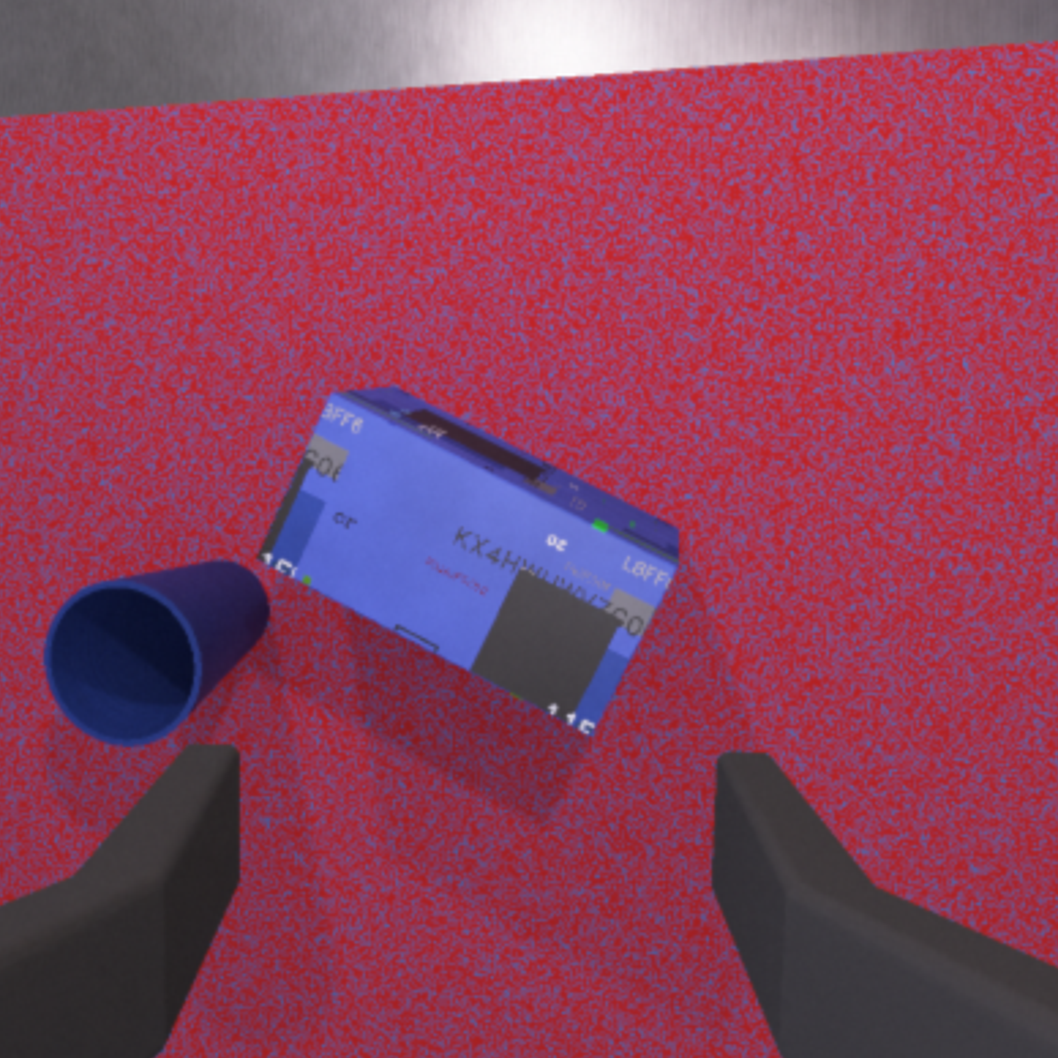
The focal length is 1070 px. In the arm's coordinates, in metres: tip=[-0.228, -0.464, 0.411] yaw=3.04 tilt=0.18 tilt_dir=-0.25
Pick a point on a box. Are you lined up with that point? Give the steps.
Box: pixel (473, 549)
Spot straight below the gripper: (630, 471)
Offset right in the picture ≈ -0.057 m
Offset up in the picture ≈ -0.023 m
Picture right, in the arm's axes = (cos(yaw), sin(yaw)) = (cos(3.04), sin(3.04)) = (-0.995, 0.101)
Picture up, in the arm's axes = (-sin(yaw), cos(yaw)) = (-0.101, -0.995)
Move = offset right · picture right + offset up · picture up = -0.057 · (-0.995, 0.101) + (-0.023) · (-0.101, -0.995) = (0.059, 0.017) m
Goal = tip + move = (-0.228, -0.464) + (0.059, 0.017) = (-0.169, -0.447) m
Length of the move = √(0.059² + 0.017²) = 0.061 m
Lined up (within 0.02 m)? 0.061 ≥ 0.02, so no
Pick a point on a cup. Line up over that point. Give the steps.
Cup: pixel (143, 650)
Spot straight below the gripper: (630, 471)
Offset right in the picture ≈ -0.227 m
Offset up in the picture ≈ -0.090 m
Picture right, in the arm's axes = (cos(yaw), sin(yaw)) = (cos(3.04), sin(3.04)) = (-0.995, 0.101)
Picture up, in the arm's axes = (-sin(yaw), cos(yaw)) = (-0.101, -0.995)
Move = offset right · picture right + offset up · picture up = -0.227 · (-0.995, 0.101) + (-0.090) · (-0.101, -0.995) = (0.235, 0.067) m
Goal = tip + move = (-0.228, -0.464) + (0.235, 0.067) = (0.007, -0.397) m
Length of the move = √(0.235² + 0.067²) = 0.244 m
Lined up before the move (within 0.02 m)? 0.244 ≥ 0.02, so no
